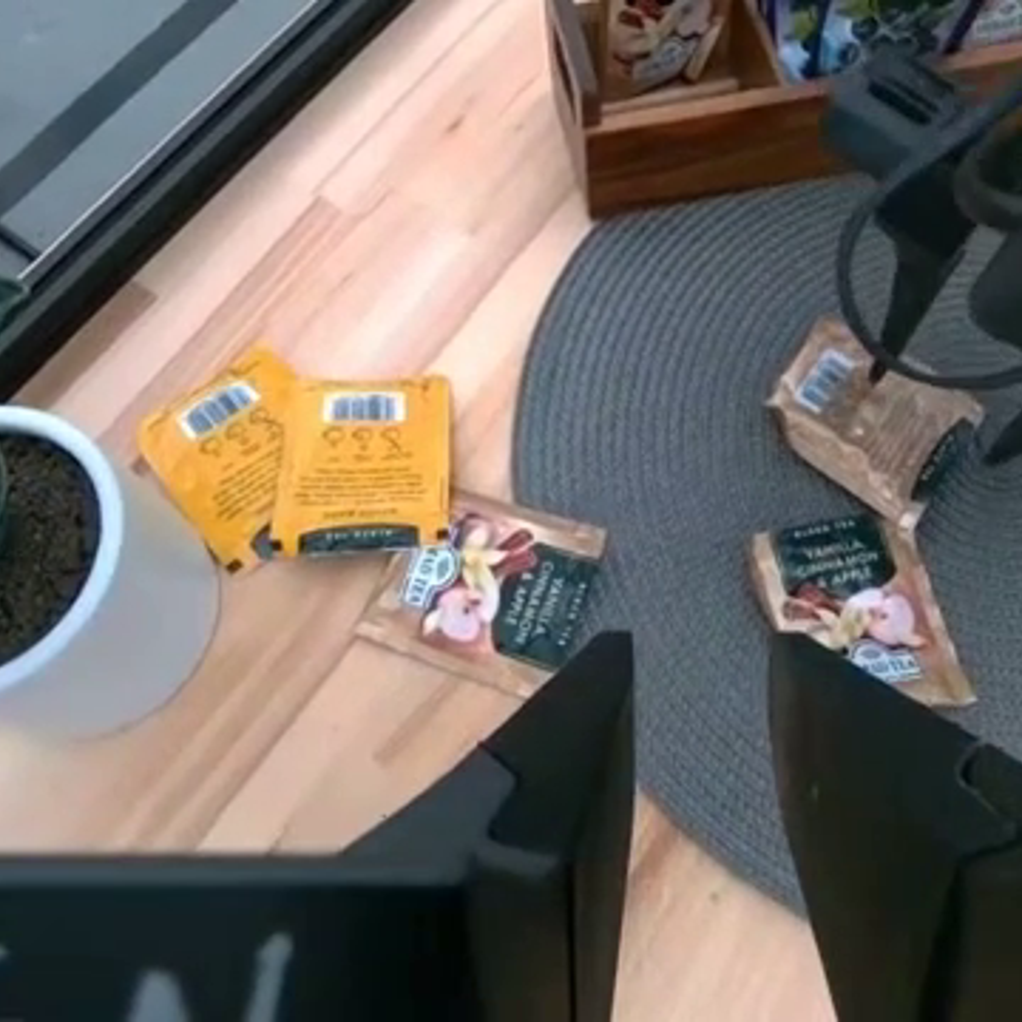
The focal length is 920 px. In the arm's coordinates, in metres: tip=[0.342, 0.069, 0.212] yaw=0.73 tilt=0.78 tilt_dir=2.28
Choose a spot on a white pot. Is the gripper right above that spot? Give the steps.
White pot: at (134, 608)
Spot straight below the gripper: (642, 851)
Offset right in the image ≈ -0.157 m
Offset up in the image ≈ 0.065 m
Image right, in the arm's axes = (cos(yaw), sin(yaw)) = (cos(0.73), sin(0.73)) = (0.745, 0.667)
Image up, in the arm's axes = (-sin(yaw), cos(yaw)) = (-0.667, 0.745)
Move = offset right × image right + offset up × image up = -0.157 × (0.745, 0.667) + 0.065 × (-0.667, 0.745) = (-0.160, -0.056) m
Goal = tip + move = (0.342, 0.069) + (-0.160, -0.056) = (0.182, 0.013) m
Distance to move = √((-0.160)² + (-0.056)²) = 0.170 m
Lined up (within 0.02 m)? 0.170 ≥ 0.02, so no
